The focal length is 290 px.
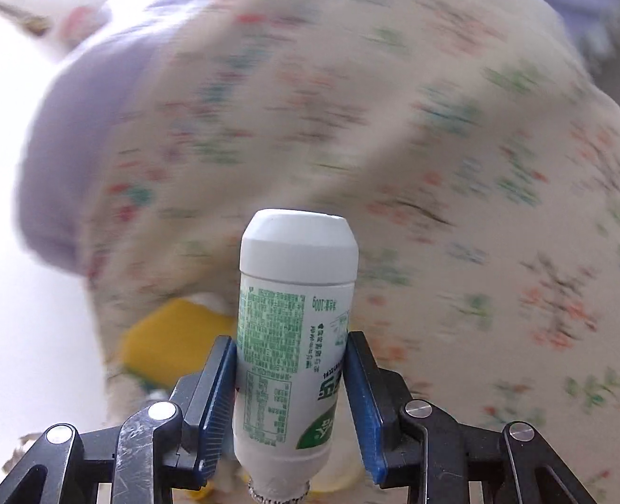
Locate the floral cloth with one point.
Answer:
(431, 129)

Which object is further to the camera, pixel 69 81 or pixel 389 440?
pixel 69 81

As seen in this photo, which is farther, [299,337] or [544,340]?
[544,340]

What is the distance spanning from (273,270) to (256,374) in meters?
0.035

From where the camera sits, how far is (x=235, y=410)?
0.099 meters

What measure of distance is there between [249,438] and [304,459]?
0.022 meters

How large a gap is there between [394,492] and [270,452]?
0.139 m

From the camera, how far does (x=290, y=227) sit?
0.286 ft

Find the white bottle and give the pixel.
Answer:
[297, 309]

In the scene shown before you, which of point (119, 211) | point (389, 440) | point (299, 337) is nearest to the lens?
point (389, 440)

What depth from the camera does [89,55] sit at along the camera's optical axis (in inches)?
6.12

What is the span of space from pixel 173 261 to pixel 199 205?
0.052m

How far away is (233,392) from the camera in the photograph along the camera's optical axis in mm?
95

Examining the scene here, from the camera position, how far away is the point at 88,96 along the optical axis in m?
0.160

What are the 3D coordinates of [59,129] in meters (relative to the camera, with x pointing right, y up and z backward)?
(-0.194, 0.097, -0.164)

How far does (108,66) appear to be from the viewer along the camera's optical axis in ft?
0.516

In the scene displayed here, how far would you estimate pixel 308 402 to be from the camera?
9.2 cm

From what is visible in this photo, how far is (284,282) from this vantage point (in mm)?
87

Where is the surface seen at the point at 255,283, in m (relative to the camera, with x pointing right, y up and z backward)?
(-0.016, -0.009, -0.091)
